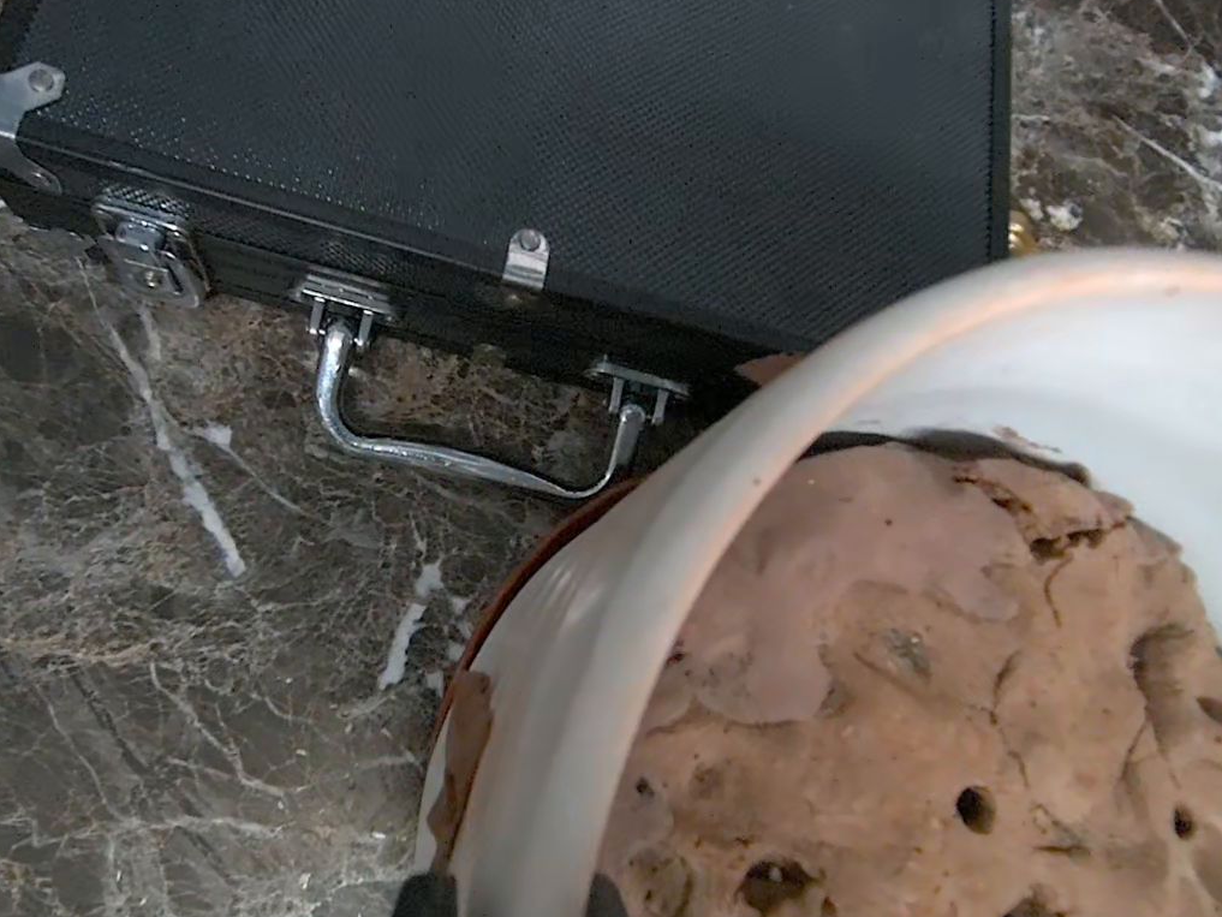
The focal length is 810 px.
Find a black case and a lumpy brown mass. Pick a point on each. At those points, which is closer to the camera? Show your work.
Black case: pixel (406, 6), depth ≈ 23.2 cm
Lumpy brown mass: pixel (1000, 862), depth ≈ 11.9 cm
Compare the depths: 11.9 < 23.2
Closer to the camera: lumpy brown mass
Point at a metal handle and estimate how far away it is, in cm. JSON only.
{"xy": [430, 457], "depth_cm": 25.4}
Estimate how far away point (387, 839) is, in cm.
23.3
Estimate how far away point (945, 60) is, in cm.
26.4
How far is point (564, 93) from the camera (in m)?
0.235
